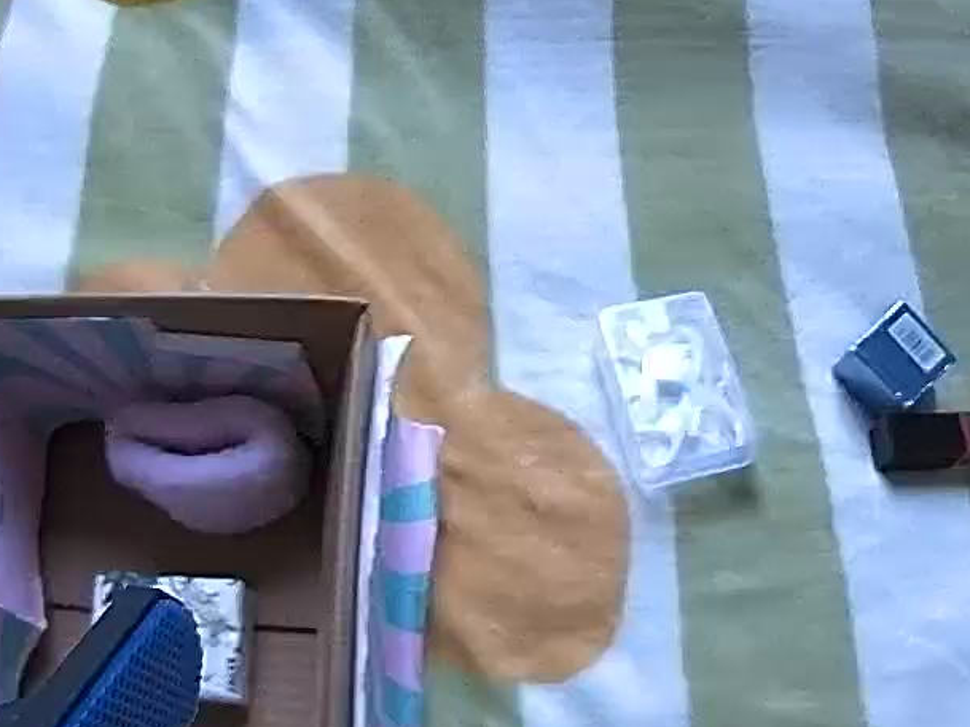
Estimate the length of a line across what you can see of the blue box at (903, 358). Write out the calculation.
True size ≈ 4.7 cm
Endpoints: (858, 403), (932, 331)
Apparent size = sqrt((932 - 858)^2 + (403 - 331)^2) = 103 px
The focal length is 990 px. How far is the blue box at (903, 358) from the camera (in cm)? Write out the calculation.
Depth = focal length * true size / apparent size = 990 * 4.7 / 103 = 45.2 cm
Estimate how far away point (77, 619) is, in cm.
34.9
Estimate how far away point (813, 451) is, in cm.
43.1
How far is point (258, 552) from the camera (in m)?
0.371
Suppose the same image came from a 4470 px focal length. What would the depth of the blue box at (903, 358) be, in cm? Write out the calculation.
Depth = focal length * true size / apparent size = 4470 * 4.7 / 103 = 204.0 cm
